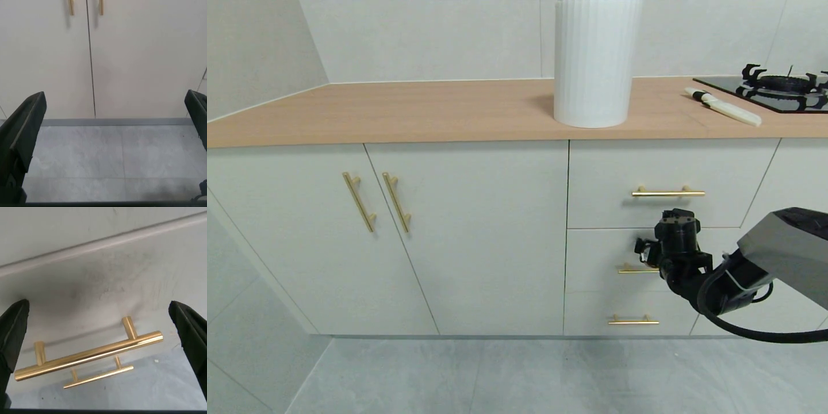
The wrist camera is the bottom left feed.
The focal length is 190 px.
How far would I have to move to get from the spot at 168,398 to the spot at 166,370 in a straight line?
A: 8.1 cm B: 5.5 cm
A: 8.1 cm
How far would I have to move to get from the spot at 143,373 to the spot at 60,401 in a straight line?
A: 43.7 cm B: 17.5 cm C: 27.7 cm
C: 27.7 cm
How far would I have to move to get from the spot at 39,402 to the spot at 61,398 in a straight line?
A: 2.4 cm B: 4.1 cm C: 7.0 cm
C: 7.0 cm
